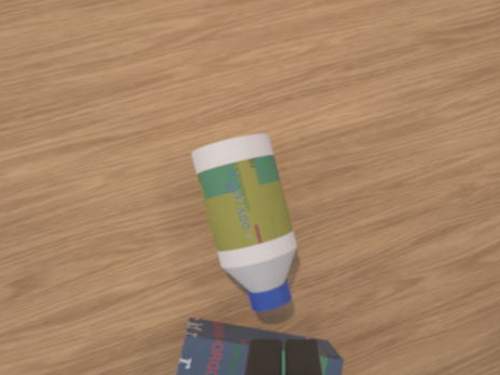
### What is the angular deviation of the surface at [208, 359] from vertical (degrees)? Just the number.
90

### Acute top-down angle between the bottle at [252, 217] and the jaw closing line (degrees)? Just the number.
75

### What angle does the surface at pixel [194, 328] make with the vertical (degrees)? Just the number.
0

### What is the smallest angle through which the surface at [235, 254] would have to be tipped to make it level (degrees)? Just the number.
36

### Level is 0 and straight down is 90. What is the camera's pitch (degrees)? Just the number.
84

